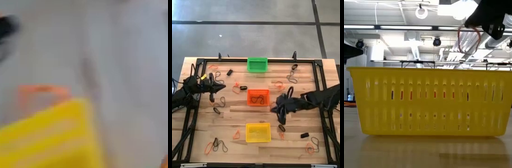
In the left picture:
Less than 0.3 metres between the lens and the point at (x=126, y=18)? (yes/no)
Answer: No.
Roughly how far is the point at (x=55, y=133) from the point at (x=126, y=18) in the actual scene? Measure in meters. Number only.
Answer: 0.169
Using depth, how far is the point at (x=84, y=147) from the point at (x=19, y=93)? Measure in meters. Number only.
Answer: 0.118
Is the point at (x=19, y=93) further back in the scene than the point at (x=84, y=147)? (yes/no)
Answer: Yes.
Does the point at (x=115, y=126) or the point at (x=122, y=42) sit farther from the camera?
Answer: point at (x=122, y=42)
